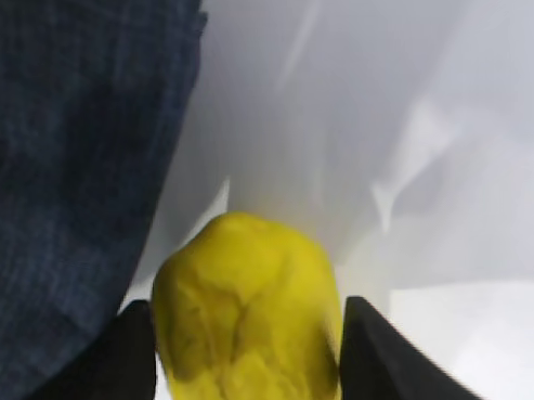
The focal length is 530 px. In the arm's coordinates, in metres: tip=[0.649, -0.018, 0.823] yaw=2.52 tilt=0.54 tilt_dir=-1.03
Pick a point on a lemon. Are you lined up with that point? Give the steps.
Lemon: at (247, 352)
Going straight down, the gripper lands at: (244, 335)
Error right in the image ~ 0.003 m
Error up in the image ~ -0.002 m
Image right, in the arm's axes = (cos(yaw), sin(yaw)) = (cos(2.52), sin(2.52)) = (-0.813, 0.582)
Image up, in the arm's axes = (-sin(yaw), cos(yaw)) = (-0.582, -0.813)
Move = error right * image right + error up * image up = 0.003 * (-0.813, 0.582) + (-0.002) * (-0.582, -0.813) = (-0.001, 0.003) m
Goal = tip + move = (0.649, -0.018) + (-0.001, 0.003) = (0.648, -0.015) m
Distance to move = sqrt((-0.001)**2 + 0.003**2) = 0.003 m
Lined up (within 0.02 m)? 0.003 < 0.02, so yes
